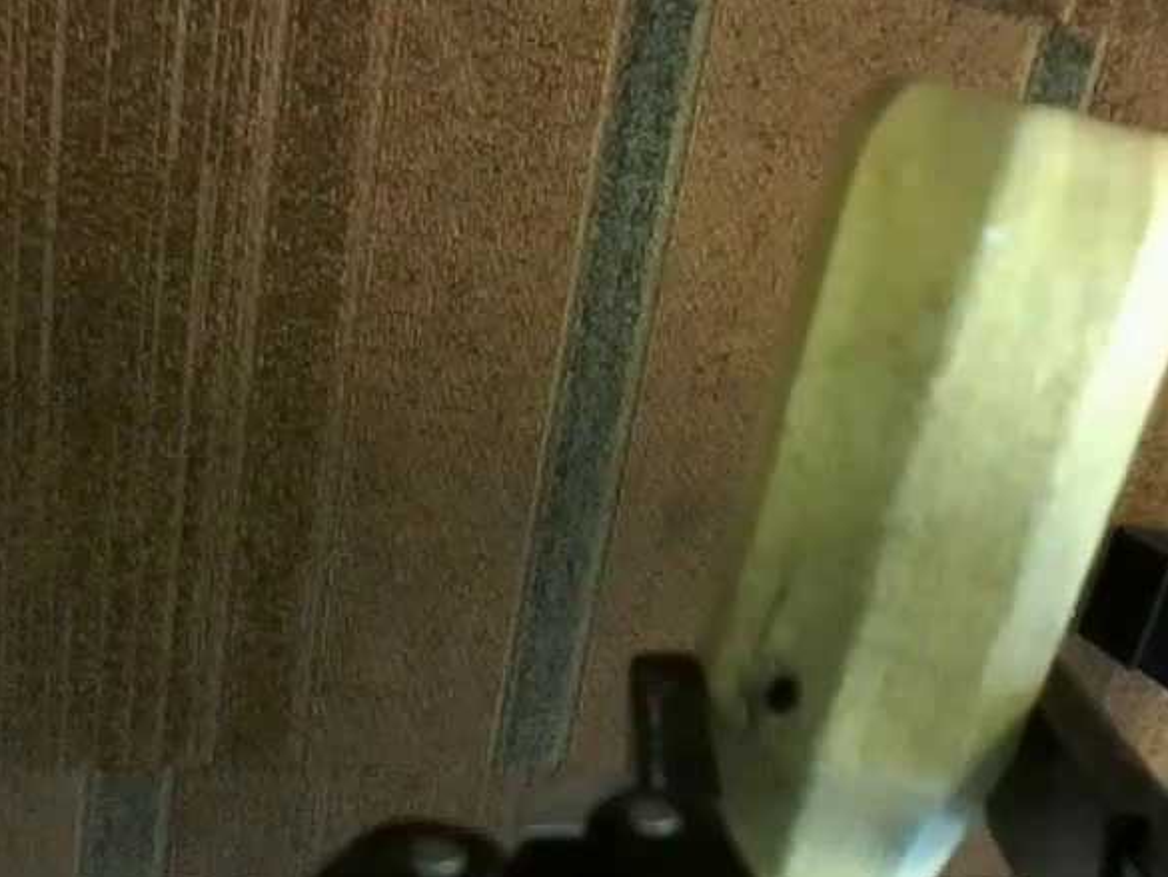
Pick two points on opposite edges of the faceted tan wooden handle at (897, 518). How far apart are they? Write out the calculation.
True span ~ 3.3 cm
Endpoints: (764, 471), (1082, 584)
Apparent span = sqrt((1082 - 764)**2 + (584 - 471)**2) = 337 px
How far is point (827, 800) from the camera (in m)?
0.150
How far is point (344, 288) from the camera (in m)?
0.939
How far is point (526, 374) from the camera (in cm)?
100.5
